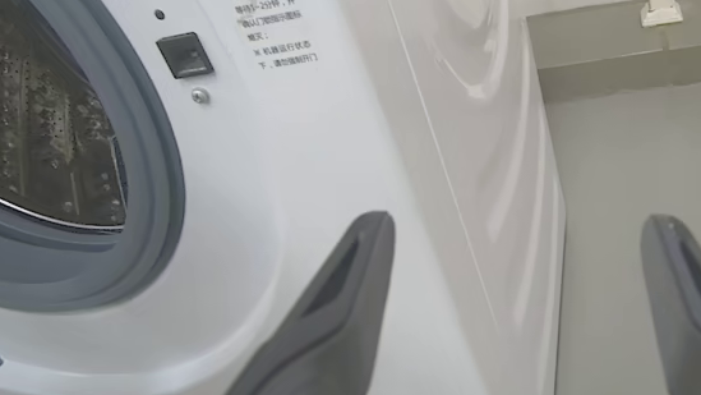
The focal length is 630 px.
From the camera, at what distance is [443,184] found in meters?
0.366

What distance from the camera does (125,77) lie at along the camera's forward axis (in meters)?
0.357

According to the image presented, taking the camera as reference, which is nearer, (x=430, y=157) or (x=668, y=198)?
(x=430, y=157)

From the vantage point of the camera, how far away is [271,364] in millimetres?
82

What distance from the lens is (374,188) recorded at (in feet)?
1.070

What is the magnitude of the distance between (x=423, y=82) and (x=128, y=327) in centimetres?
29.4

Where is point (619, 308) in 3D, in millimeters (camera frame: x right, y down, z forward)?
(309, 130, 685)

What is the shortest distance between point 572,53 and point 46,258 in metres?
0.921

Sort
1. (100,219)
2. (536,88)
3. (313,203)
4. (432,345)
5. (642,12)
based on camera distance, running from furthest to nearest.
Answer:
(642,12) > (536,88) > (100,219) > (432,345) > (313,203)

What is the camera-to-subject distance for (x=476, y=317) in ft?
1.324

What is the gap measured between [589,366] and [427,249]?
0.397 meters

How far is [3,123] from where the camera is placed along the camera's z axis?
24.48 inches

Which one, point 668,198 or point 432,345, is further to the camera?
point 668,198

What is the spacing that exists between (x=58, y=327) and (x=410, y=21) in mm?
364

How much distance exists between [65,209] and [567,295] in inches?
20.74

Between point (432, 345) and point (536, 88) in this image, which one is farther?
point (536, 88)

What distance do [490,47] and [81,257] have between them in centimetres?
34.8

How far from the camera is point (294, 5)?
279mm

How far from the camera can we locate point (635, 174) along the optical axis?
2.858 feet

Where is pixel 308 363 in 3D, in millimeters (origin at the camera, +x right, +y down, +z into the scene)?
(-5, 20, 80)

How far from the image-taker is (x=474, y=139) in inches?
17.18

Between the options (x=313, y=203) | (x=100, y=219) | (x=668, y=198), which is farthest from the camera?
(x=668, y=198)

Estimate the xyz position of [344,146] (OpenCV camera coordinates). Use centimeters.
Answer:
(-0.2, -2.5, 31.6)
